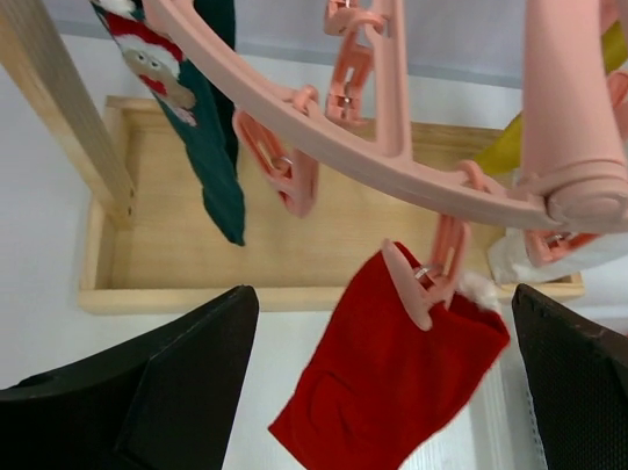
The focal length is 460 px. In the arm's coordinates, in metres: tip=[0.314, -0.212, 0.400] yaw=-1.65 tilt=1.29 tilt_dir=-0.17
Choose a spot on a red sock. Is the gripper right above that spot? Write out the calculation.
Red sock: at (383, 402)
Spot straight below the gripper: (321, 355)
Gap right in the image ≈ 0.033 m
Gap up in the image ≈ -0.025 m
Image right, in the arm's axes = (cos(yaw), sin(yaw)) = (cos(-1.65), sin(-1.65)) = (-0.079, -0.997)
Image up, in the arm's axes = (-sin(yaw), cos(yaw)) = (0.997, -0.079)
Move = gap right × image right + gap up × image up = 0.033 × (-0.079, -0.997) + (-0.025) × (0.997, -0.079) = (-0.028, -0.031) m
Goal = tip + move = (0.314, -0.212) + (-0.028, -0.031) = (0.286, -0.243) m
Distance to move = √((-0.028)² + (-0.031)²) = 0.042 m
Lined up (within 0.02 m)? 0.042 ≥ 0.02, so no
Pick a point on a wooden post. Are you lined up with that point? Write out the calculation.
Wooden post: at (58, 110)
Spot straight below the gripper: (321, 355)
Gap right in the image ≈ -0.182 m
Gap up in the image ≈ 0.157 m
Image right, in the arm's axes = (cos(yaw), sin(yaw)) = (cos(-1.65), sin(-1.65)) = (-0.079, -0.997)
Image up, in the arm's axes = (-sin(yaw), cos(yaw)) = (0.997, -0.079)
Move = gap right × image right + gap up × image up = -0.182 × (-0.079, -0.997) + 0.157 × (0.997, -0.079) = (0.171, 0.169) m
Goal = tip + move = (0.314, -0.212) + (0.171, 0.169) = (0.485, -0.043) m
Distance to move = √(0.171² + 0.169²) = 0.240 m
Lined up (within 0.02 m)? 0.240 ≥ 0.02, so no
